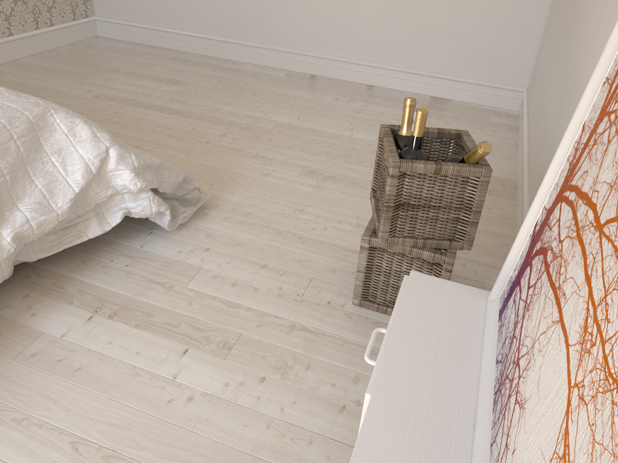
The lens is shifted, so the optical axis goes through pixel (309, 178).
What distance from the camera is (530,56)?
10.9 ft

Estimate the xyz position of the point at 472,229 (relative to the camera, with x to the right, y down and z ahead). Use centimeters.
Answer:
(47, 15, 151)

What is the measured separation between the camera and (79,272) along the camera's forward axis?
5.73 feet

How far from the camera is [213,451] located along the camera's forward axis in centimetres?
123

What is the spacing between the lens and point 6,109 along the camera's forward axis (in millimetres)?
1610

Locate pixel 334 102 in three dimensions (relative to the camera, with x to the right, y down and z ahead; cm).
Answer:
(16, -48, 337)

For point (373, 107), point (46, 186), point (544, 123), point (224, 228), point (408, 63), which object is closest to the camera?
point (46, 186)

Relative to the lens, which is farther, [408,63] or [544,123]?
[408,63]

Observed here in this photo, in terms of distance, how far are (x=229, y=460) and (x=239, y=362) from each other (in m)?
0.29

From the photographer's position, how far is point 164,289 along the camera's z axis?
1.71 m

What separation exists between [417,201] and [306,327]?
0.51m

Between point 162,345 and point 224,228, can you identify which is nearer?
point 162,345

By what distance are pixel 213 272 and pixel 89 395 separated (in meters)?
0.56

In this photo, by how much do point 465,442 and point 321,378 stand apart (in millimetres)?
687

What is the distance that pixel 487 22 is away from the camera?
10.9ft

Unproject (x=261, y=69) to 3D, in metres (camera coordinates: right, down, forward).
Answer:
(-0.35, -0.80, 3.89)

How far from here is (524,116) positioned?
9.67 ft

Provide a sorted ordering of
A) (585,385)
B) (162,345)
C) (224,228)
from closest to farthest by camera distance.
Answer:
(585,385) < (162,345) < (224,228)

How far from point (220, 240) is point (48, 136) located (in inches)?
26.6

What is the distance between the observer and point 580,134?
32.8 inches

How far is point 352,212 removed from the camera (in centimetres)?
221

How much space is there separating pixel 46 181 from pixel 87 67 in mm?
2273

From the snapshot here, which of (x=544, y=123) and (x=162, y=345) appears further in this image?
(x=544, y=123)
